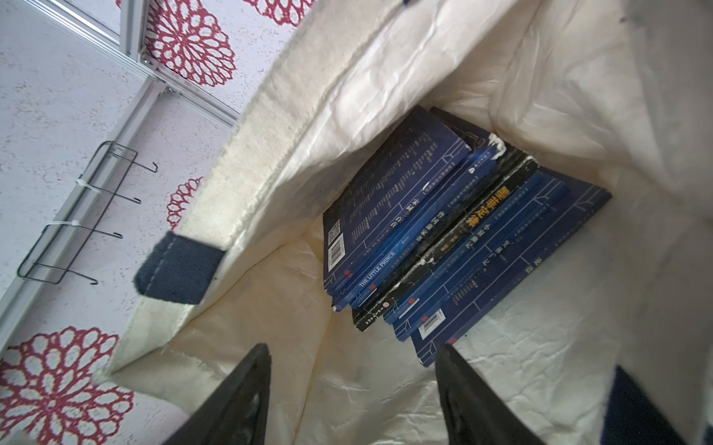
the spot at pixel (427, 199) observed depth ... 228 millimetres
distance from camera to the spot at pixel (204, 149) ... 619 millimetres
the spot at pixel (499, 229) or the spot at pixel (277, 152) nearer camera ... the spot at pixel (277, 152)
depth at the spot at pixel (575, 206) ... 186 millimetres
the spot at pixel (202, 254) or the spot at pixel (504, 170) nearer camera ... the spot at pixel (202, 254)
